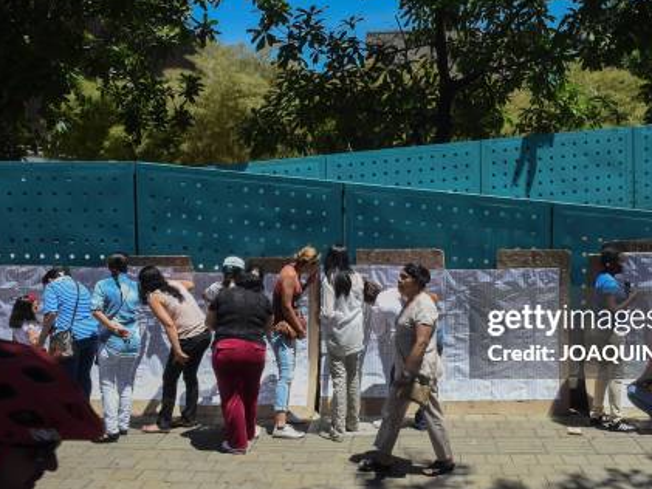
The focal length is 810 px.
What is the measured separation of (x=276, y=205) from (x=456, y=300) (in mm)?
2149

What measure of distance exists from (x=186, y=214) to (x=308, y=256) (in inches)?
67.2

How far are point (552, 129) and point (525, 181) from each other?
426cm

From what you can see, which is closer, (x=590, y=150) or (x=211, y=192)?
(x=211, y=192)

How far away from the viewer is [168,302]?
7.72 meters

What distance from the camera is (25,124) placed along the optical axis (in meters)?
14.5

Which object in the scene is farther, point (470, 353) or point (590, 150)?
point (590, 150)

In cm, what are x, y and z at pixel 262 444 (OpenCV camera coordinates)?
(-57, 182, 740)

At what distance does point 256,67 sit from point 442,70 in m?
18.0

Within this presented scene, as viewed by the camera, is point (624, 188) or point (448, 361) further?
point (624, 188)

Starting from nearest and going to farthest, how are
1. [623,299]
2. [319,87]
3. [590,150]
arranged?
[623,299]
[590,150]
[319,87]

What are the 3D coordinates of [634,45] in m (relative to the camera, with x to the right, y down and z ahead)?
(4.77, -3.09, 12.12)

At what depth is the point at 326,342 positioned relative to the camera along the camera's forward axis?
7.37 m

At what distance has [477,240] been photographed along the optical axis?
861 centimetres

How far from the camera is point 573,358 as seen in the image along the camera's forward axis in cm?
794

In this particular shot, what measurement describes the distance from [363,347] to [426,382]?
124cm

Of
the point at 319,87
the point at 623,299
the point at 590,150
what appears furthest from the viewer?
the point at 319,87

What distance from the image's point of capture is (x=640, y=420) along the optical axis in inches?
305

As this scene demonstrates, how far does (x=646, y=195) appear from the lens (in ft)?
35.4

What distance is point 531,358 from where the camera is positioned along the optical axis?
8045 millimetres

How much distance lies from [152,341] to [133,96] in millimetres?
7546

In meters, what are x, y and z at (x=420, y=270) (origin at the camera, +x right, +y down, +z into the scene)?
(0.77, 0.21, 6.53)

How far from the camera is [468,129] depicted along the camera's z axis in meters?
14.0
